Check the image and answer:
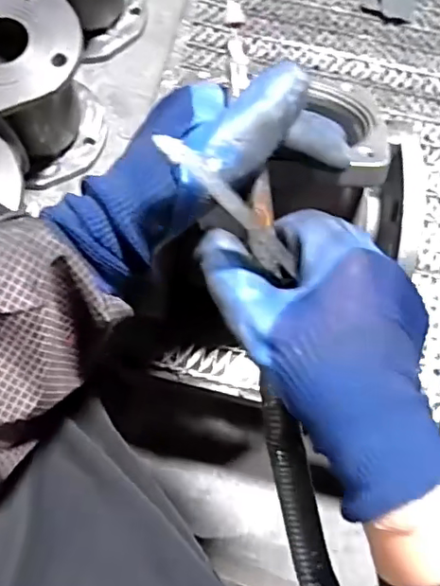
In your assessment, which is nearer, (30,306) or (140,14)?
(30,306)

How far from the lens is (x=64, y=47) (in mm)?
625

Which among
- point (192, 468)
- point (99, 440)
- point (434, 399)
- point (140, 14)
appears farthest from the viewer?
point (140, 14)

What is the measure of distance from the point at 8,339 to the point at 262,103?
6.26 inches

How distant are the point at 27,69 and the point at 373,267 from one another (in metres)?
0.508

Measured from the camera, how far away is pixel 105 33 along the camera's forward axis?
2.750 ft

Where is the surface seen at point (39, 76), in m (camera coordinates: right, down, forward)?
(-0.201, -0.241, 0.611)

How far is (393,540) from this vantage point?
0.805 feet

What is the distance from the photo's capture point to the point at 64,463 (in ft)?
1.072

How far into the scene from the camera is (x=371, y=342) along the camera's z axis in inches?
9.84

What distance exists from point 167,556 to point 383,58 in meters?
0.560

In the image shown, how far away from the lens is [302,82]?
0.267 metres

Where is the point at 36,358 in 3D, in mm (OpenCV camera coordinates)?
(-83, 29, 252)

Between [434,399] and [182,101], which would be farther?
[434,399]

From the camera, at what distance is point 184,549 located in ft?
1.191

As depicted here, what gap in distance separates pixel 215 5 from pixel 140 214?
18.93 inches

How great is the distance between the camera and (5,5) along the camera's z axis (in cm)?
63.4

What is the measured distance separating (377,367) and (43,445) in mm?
191

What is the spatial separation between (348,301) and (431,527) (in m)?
0.100

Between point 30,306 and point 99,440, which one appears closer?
point 30,306

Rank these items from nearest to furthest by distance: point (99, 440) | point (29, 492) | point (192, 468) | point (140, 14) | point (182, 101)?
point (182, 101)
point (29, 492)
point (99, 440)
point (192, 468)
point (140, 14)

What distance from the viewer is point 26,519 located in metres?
0.308

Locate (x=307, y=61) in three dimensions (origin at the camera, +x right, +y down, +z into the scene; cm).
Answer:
(9.9, -26.4, 63.2)
